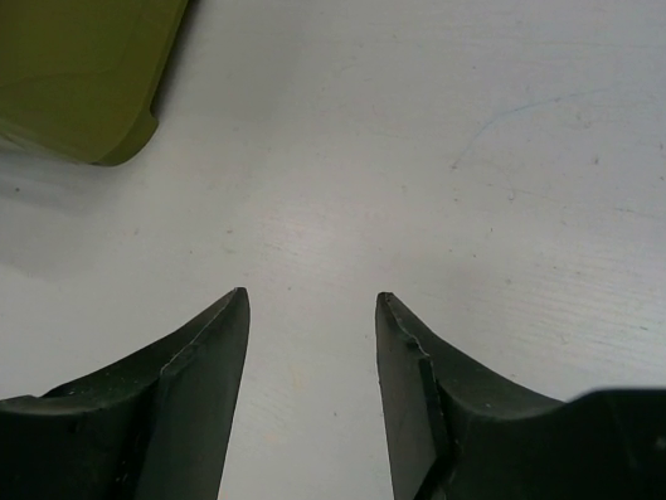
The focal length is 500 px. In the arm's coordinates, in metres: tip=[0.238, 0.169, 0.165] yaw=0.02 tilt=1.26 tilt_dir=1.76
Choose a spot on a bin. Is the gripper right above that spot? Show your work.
Bin: pixel (49, 52)
Spot straight below the gripper: (444, 357)
Gap right in the image ~ -0.226 m
Gap up in the image ~ 0.202 m
Image right, in the arm's axes = (cos(yaw), sin(yaw)) = (cos(0.02), sin(0.02)) = (1.000, 0.020)
Image up, in the arm's axes = (-sin(yaw), cos(yaw)) = (-0.020, 1.000)
Move = gap right * image right + gap up * image up = -0.226 * (1.000, 0.020) + 0.202 * (-0.020, 1.000) = (-0.230, 0.197) m
New position = tip + move = (0.238, 0.169) + (-0.230, 0.197) = (0.008, 0.366) m
Distance to move = sqrt((-0.230)**2 + 0.197**2) = 0.303 m
Lined up (within 0.02 m)? 0.303 >= 0.02, so no
